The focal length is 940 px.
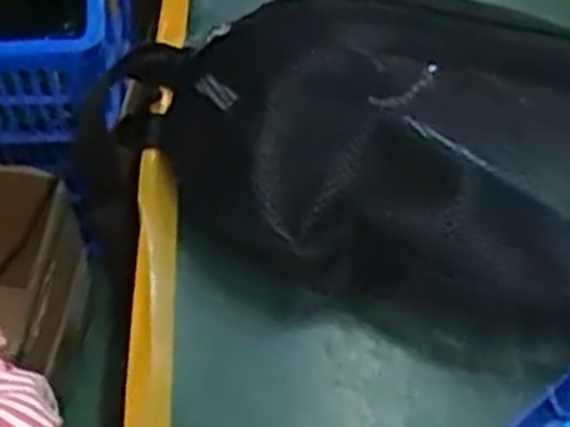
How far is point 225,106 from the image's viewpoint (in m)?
0.480

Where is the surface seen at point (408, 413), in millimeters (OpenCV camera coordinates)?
(55, 89, 413)

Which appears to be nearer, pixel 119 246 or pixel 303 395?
pixel 303 395

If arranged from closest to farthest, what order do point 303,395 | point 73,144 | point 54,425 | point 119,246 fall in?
point 54,425 < point 303,395 < point 119,246 < point 73,144

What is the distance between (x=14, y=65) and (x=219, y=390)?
0.668 m

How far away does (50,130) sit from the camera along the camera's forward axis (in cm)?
109.1

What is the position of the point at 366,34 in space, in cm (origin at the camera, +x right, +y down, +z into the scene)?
(3.9, -8.4, 45.4)

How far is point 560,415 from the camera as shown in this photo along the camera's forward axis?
1.327ft

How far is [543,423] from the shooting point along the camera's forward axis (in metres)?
0.401

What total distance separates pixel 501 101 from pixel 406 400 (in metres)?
0.145

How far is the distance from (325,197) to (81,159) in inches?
28.38

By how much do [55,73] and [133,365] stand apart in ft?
2.151

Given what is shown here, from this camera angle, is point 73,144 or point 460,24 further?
point 73,144

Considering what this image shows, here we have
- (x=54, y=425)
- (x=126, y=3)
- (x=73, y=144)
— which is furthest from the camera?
(x=126, y=3)

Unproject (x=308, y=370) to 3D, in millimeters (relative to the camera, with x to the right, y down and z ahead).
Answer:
(11, 72, 430)

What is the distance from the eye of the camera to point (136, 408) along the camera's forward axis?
0.414 meters

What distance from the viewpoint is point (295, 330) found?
0.450 meters

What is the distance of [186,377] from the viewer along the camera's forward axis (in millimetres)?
433

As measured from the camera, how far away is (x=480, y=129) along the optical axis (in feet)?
1.457

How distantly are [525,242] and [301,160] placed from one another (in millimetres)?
111

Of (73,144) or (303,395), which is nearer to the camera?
(303,395)

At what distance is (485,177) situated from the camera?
0.438 m

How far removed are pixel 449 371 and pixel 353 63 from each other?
0.154 meters
